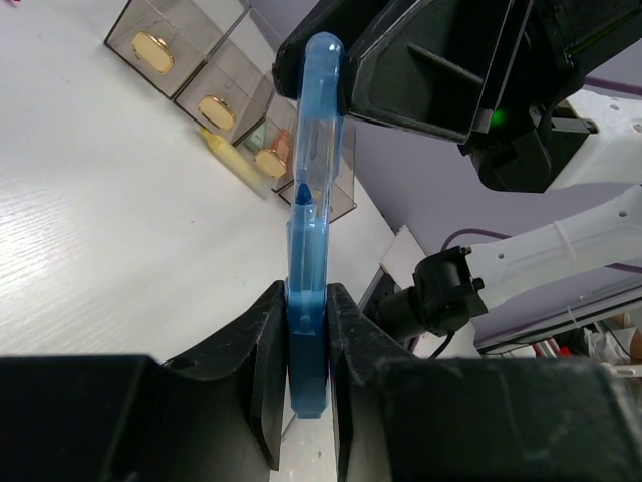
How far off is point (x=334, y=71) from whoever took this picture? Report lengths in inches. The camera is 4.0 inches from point (x=334, y=71).
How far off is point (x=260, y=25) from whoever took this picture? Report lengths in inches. The camera is 27.2 inches from point (x=260, y=25).
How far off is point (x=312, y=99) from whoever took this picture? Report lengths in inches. The camera is 4.0 inches from point (x=312, y=99).
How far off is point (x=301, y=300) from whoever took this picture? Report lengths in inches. The camera is 4.5 inches from point (x=301, y=300).
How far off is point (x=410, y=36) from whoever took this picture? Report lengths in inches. The camera is 4.8 inches from point (x=410, y=36).
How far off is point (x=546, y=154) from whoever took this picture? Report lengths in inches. The camera is 10.0 inches from point (x=546, y=154).
